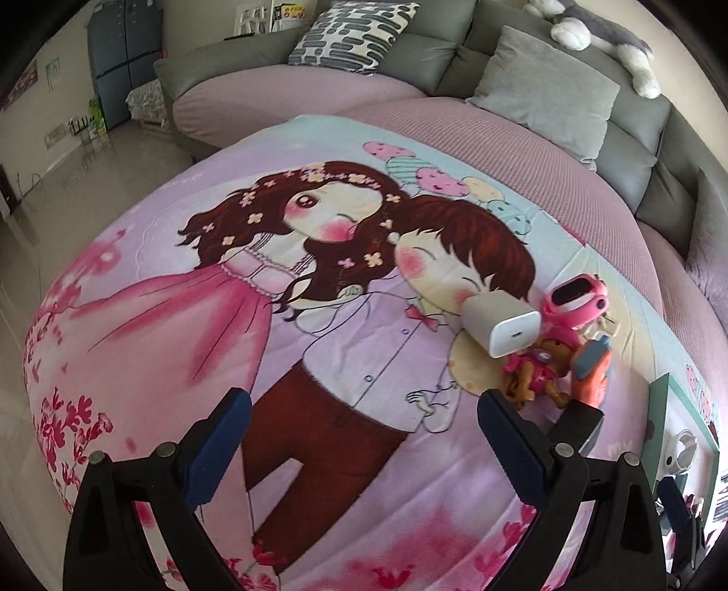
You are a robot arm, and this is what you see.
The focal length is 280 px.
[request] Looking at this photo, is the surface at [423, 257] or the surface at [483, 140] farther from where the picture was taken?
[reply] The surface at [483, 140]
[request] please estimate depth for the surface at [281, 214]
Measure in cm.
[reply] 22.6 cm
[request] What depth would a depth sensor at the camera report for the surface at [333, 238]? Measure in cm.
[reply] 21.9 cm
[request] What's the distance from my viewpoint to the surface at [362, 286]? Measure in cm.
[reply] 20.2 cm
